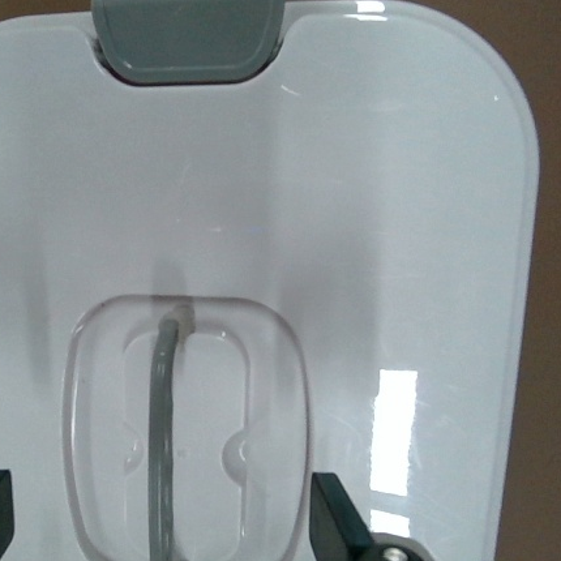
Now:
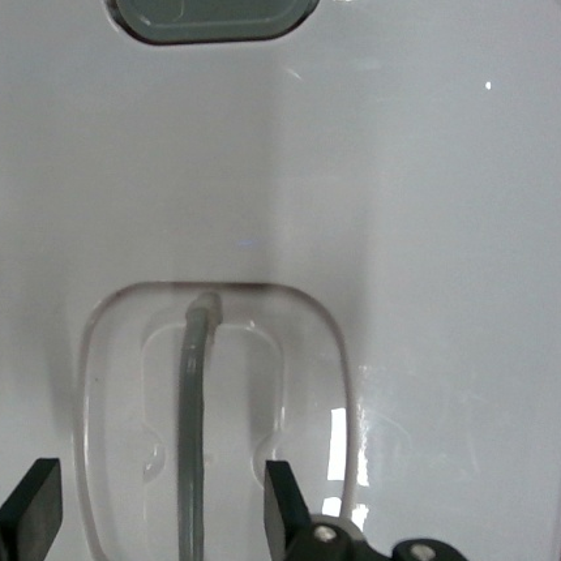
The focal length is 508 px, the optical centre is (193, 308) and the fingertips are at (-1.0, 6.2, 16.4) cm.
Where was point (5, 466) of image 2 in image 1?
[1, 456]
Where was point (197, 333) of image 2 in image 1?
[167, 342]
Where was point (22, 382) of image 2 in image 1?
[17, 381]
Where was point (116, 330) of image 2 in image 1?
[101, 337]
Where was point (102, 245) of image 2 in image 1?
[89, 261]
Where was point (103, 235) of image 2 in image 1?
[90, 252]
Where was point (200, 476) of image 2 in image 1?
[168, 471]
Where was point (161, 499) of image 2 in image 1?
[140, 489]
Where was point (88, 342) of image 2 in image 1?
[75, 347]
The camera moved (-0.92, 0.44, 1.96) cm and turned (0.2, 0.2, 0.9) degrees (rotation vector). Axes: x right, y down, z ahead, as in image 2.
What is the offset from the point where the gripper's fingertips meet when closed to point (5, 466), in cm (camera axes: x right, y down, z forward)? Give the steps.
Match in image 1: (1, 456)
Lens distortion: small
Corrected for the turn = (1, 456) rotated by (-0.2, -0.2, -0.9) degrees = (1, 461)
Parallax in y = 461 - 466 = -5 px, too small to triangulate
Estimated depth ~ 18.6 cm
Right of the camera = (x - centre x) * depth / focal length = (5 - 193) * 18.6 / 508 = -6.9 cm
Down from the camera = (y - centre y) * depth / focal length = (466 - 308) * 18.6 / 508 = 5.8 cm
Offset = (right, down, depth) - fingertips = (-6.9, 5.8, 18.6) - (-1.0, 6.2, 16.4) = (-5.9, -0.4, 2.2) cm
Between the fingers? no
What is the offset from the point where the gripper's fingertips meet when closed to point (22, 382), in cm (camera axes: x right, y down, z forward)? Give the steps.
Match in image 1: (17, 381)
Lens distortion: small
Corrected for the turn = (17, 381) rotated by (-0.2, -0.2, -0.9) degrees = (16, 386)
Parallax in x = 16 - 22 = -6 px, too small to triangulate
Estimated depth ~ 17.8 cm
Right of the camera = (x - centre x) * depth / focal length = (22 - 193) * 17.8 / 508 = -6.0 cm
Down from the camera = (y - centre y) * depth / focal length = (382 - 308) * 17.8 / 508 = 2.6 cm
Offset = (right, down, depth) - fingertips = (-6.0, 2.6, 17.8) - (-1.0, 6.2, 16.4) = (-5.0, -3.6, 1.4) cm
Between the fingers? no
